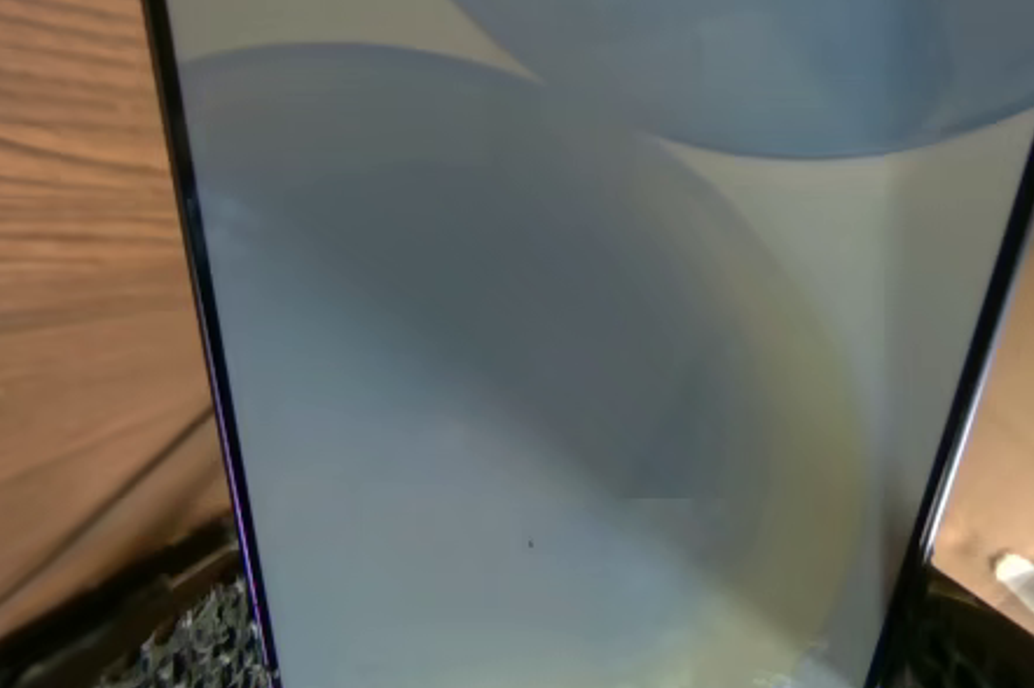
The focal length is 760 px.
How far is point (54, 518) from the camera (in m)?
0.394
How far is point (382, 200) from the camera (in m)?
0.069
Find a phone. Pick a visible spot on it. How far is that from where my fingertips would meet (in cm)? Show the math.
Where the fingertips would meet: at (579, 591), depth: about 9.5 cm
Phone: at (614, 146), depth: about 6.7 cm
Forward = object depth - fingertip depth = 6.7 - 9.5 = -2.8 cm
Right of the fingertips: about 0.3 cm
Down from the fingertips: about -4.9 cm
Total distance = sqrt(forward^2 + right^2 + down^2) = sqrt((-2.8)^2 + 0.3^2 + (-4.9)^2) = 5.7 cm
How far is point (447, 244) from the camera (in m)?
0.071
